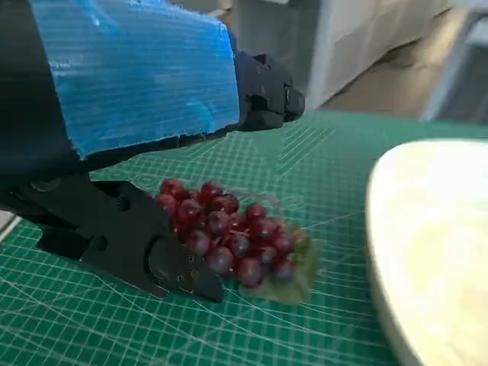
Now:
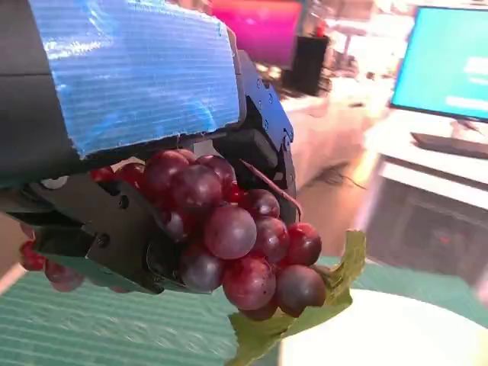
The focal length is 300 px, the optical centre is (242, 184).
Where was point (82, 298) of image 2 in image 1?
[160, 165]
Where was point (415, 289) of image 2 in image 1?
out of view
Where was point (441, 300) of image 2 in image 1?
out of view
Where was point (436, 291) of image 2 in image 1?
out of view
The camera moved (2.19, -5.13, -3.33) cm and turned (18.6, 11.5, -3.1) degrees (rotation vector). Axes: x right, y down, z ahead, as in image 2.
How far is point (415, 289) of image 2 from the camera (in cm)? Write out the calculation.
Match in image 1: out of view, so can't triangulate
Depth ≈ 42.5 cm
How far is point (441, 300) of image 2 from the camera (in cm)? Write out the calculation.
Match in image 1: out of view, so can't triangulate
Depth ≈ 41.3 cm
